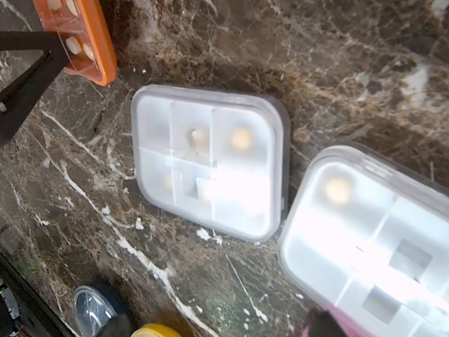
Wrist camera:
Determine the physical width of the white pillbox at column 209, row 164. approximately 6.9 cm
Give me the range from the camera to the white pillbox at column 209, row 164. approximately 18.3 cm
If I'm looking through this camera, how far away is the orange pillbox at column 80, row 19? approximately 21.2 cm
